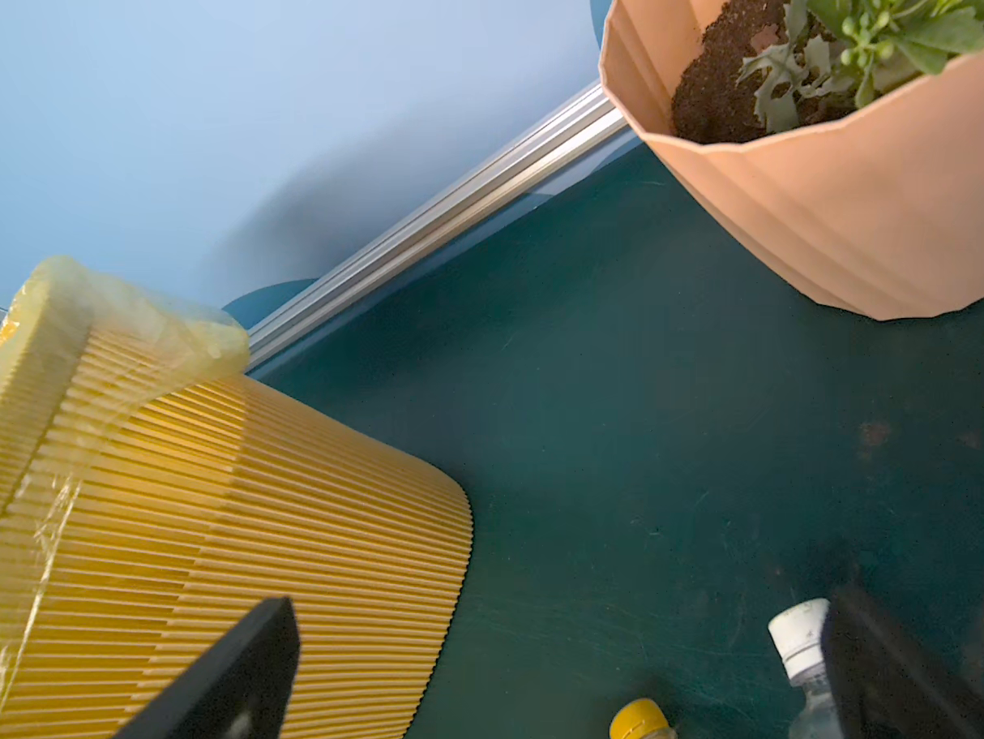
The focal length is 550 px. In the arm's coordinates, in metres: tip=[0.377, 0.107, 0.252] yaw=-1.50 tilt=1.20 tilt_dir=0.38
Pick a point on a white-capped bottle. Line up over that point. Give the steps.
White-capped bottle: at (812, 716)
Where the gripper would land: (863, 686)
Error right in the image ≈ -0.011 m
Error up in the image ≈ -0.010 m
Image right, in the arm's axes = (cos(yaw), sin(yaw)) = (cos(-1.50), sin(-1.50)) = (0.071, -0.997)
Image up, in the arm's axes = (-sin(yaw), cos(yaw)) = (0.997, 0.071)
Move = error right * image right + error up * image up = -0.011 * (0.071, -0.997) + (-0.010) * (0.997, 0.071) = (-0.011, 0.010) m
Target = tip + move = (0.377, 0.107) + (-0.011, 0.010) = (0.366, 0.117) m
Distance to move = sqrt((-0.011)^2 + 0.010^2) = 0.015 m
Lined up before moving (within 0.02 m)? 0.015 < 0.02, so yes
